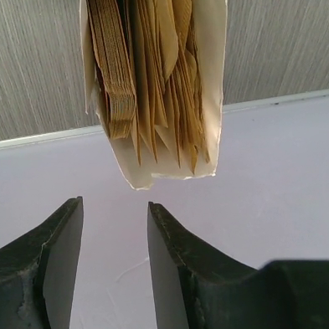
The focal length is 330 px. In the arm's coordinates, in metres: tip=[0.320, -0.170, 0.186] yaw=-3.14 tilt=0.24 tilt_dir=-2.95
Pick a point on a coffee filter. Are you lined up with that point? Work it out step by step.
Coffee filter: at (139, 59)
Spot straight below the gripper: (67, 35)
Offset right in the picture ≈ 0.023 m
Offset up in the picture ≈ 0.044 m, ignoring height (the point only appears below the landing spot because of the viewpoint)
Picture right, in the arm's axes = (cos(yaw), sin(yaw)) = (cos(-3.14), sin(-3.14)) = (-1.000, -0.002)
Picture up, in the arm's axes = (-sin(yaw), cos(yaw)) = (0.002, -1.000)
Move = offset right × picture right + offset up × picture up = 0.023 × (-1.000, -0.002) + 0.044 × (0.002, -1.000) = (-0.023, -0.044) m
New position = tip + move = (0.320, -0.170) + (-0.023, -0.044) = (0.297, -0.214) m
Distance to move = √((-0.023)² + (-0.044)²) = 0.050 m
Lined up (within 0.02 m)? 0.050 ≥ 0.02, so no
